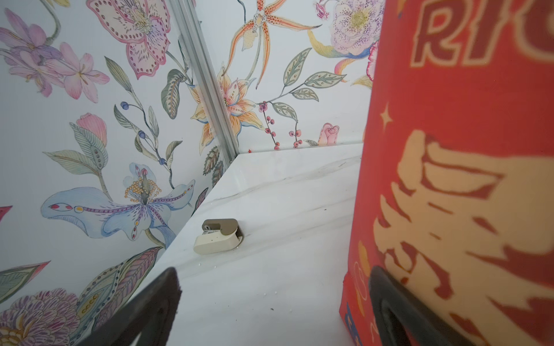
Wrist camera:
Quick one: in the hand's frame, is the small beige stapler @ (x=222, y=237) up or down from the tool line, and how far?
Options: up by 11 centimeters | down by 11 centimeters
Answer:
down by 11 centimeters
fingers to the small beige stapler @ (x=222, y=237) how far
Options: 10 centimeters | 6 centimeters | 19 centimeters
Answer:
19 centimeters
